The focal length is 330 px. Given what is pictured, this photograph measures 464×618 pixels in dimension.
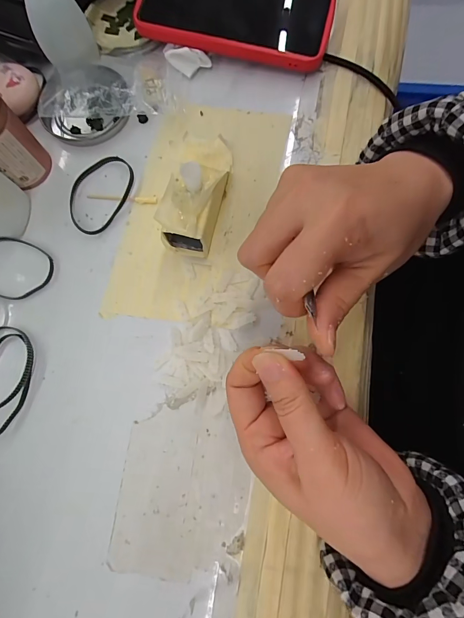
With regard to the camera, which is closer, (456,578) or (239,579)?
(456,578)

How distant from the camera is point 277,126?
0.284 meters

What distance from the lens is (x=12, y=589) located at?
8.45 inches

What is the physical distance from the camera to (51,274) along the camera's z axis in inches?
10.34

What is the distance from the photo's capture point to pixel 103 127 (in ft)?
0.966

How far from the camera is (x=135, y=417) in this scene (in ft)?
0.773

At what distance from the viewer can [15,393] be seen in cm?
23.6

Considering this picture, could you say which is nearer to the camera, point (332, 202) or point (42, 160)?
point (332, 202)

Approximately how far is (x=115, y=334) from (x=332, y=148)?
9.09 inches

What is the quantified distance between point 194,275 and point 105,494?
0.535ft

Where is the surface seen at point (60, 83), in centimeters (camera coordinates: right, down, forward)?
(-15.3, -20.1, 29.8)

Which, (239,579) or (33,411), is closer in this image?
(239,579)

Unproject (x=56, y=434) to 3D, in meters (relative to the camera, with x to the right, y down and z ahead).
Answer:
(-0.123, 0.088, 0.236)

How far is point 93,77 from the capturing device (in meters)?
0.301

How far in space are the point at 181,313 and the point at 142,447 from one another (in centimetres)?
9.7

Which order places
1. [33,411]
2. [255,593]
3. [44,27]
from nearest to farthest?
[255,593] < [33,411] < [44,27]

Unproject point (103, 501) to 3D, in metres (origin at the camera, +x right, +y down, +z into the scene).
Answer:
(-0.086, 0.128, 0.224)

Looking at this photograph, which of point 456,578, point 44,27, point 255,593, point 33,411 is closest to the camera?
point 456,578

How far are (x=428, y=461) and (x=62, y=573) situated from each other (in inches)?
9.40

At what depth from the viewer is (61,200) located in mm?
279

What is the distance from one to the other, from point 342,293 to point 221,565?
7.32 inches

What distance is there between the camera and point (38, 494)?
22.8 cm

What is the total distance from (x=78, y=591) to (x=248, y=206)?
0.289 m
